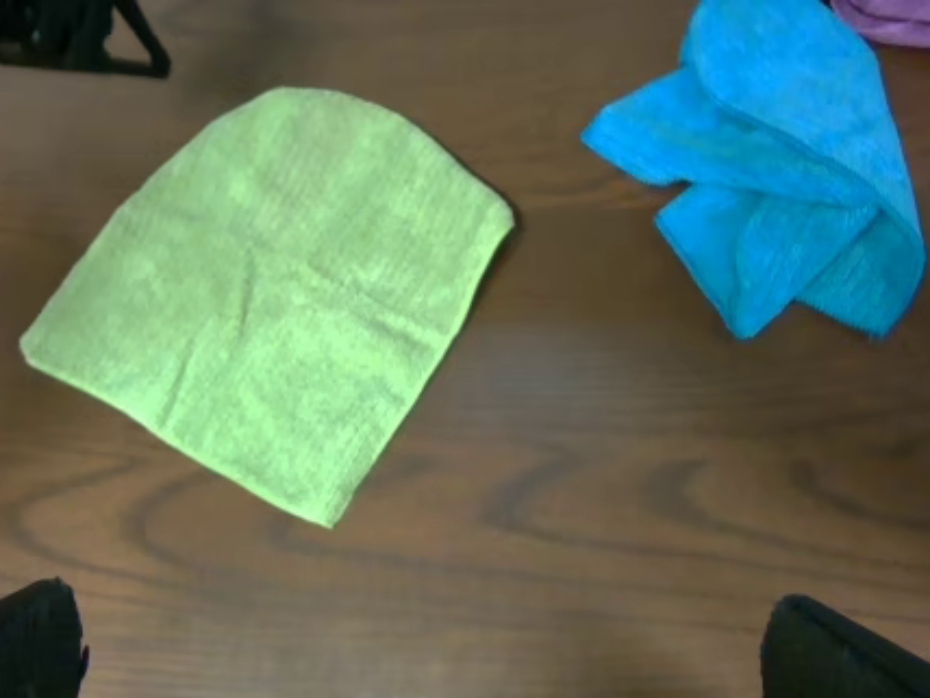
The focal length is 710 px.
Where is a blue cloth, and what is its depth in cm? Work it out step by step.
Location: (763, 127)
Edge pixels: (681, 255), (885, 96)
Apparent size = √((885 - 681)² + (255 - 96)²) = 259 px
Physical size ≈ 16.9 cm
Distance = focal length · physical size / apparent size = 710 · 16.9 / 259 = 46.3 cm
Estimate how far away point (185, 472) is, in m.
0.46
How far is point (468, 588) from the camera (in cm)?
40.0
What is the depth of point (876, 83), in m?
0.46
